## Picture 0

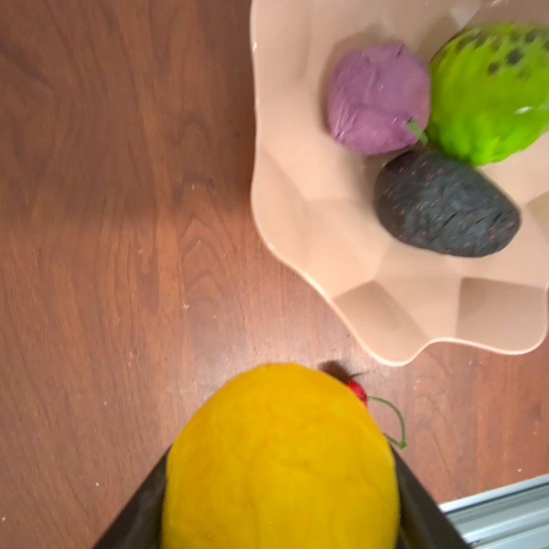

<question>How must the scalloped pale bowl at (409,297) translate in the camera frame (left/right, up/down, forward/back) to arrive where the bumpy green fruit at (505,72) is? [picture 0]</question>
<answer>3.1cm right, 11.2cm up, 4.6cm back</answer>
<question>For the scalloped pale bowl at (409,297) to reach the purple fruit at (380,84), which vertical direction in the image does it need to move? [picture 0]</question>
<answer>up</answer>
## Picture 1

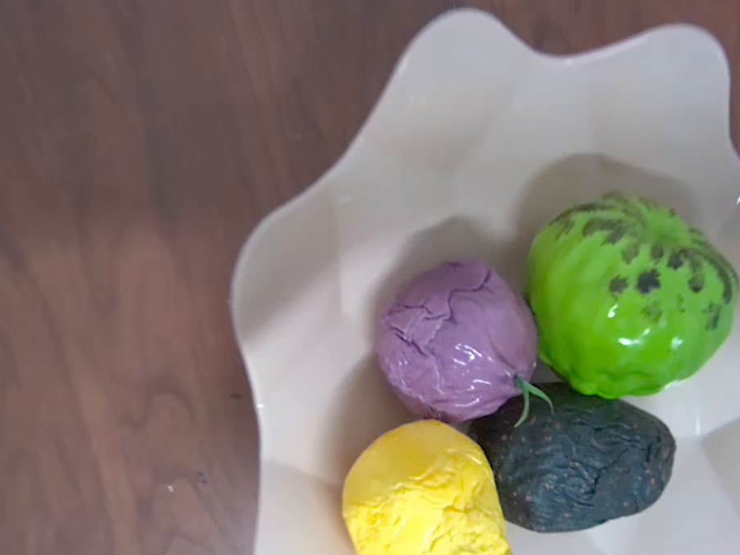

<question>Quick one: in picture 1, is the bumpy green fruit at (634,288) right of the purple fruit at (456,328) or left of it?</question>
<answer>right</answer>
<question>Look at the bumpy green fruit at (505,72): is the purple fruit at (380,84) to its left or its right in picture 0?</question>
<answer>left</answer>
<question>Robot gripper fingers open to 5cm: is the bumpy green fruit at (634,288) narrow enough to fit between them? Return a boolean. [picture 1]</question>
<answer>false</answer>
